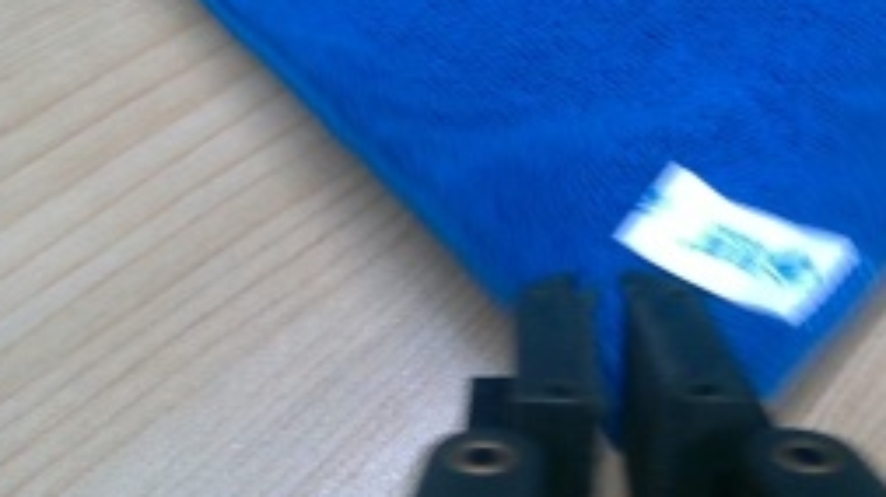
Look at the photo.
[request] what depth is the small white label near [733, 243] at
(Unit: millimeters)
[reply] 133 mm
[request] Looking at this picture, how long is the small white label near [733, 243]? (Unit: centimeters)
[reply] 3.7 cm
